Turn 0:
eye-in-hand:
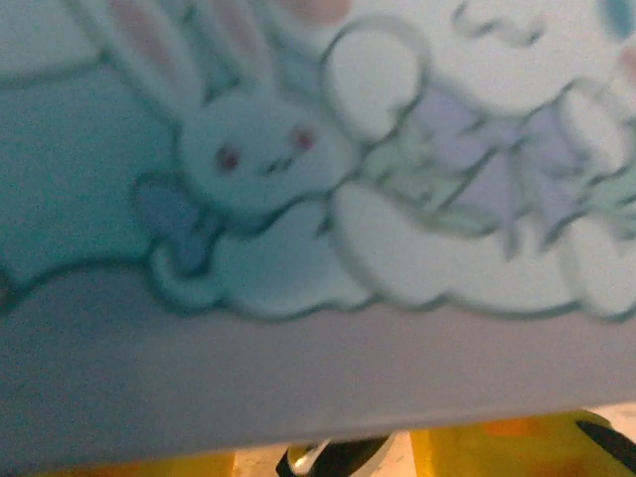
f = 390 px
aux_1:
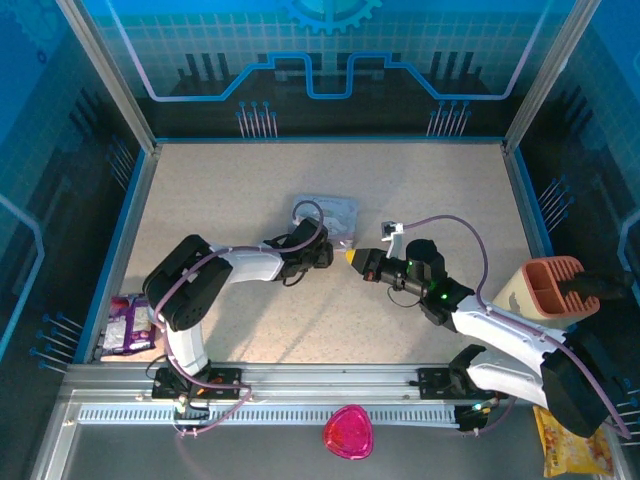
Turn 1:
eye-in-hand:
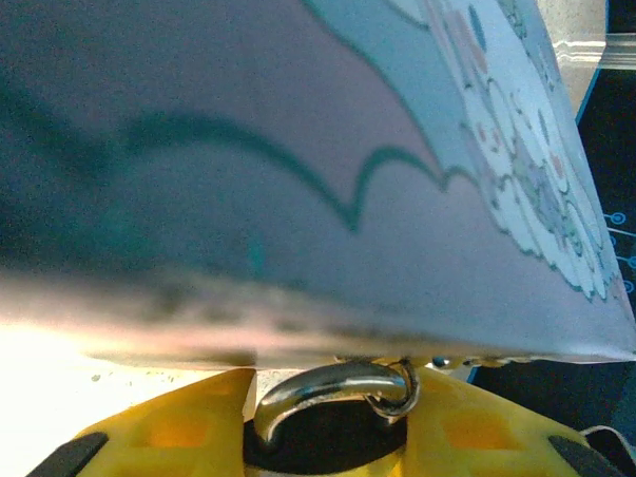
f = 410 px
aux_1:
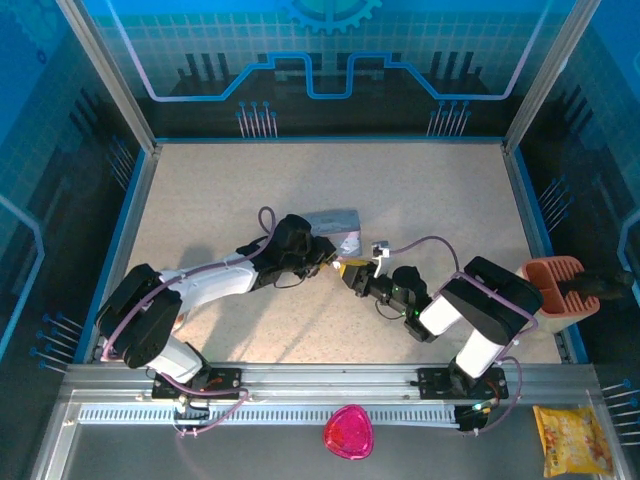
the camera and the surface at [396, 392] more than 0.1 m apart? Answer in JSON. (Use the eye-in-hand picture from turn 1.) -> {"answer": false}
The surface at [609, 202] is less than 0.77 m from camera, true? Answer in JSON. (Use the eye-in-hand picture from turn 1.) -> {"answer": true}
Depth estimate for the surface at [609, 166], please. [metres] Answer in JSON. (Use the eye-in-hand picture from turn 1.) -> {"answer_m": 0.612}
